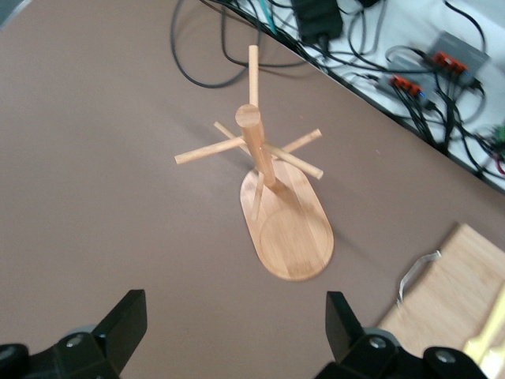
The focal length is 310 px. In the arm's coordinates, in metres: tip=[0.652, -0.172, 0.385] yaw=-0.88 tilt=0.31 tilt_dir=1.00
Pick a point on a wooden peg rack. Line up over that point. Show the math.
Wooden peg rack: at (272, 201)
Where the gripper would land: (271, 272)
Gap right in the picture ~ 0.006 m
Gap up in the picture ~ 0.123 m
Picture right, in the arm's axes = (cos(yaw), sin(yaw)) = (cos(-0.88), sin(-0.88)) = (0.637, -0.771)
Picture up, in the arm's axes = (-sin(yaw), cos(yaw)) = (0.771, 0.637)
Move = gap right * picture right + gap up * picture up = 0.006 * (0.637, -0.771) + 0.123 * (0.771, 0.637) = (0.099, 0.074) m
Goal = tip + move = (0.652, -0.172) + (0.099, 0.074) = (0.751, -0.098) m
Length of the move = sqrt(0.099**2 + 0.074**2) = 0.124 m
Already lined up (within 0.02 m)? 0.124 >= 0.02, so no
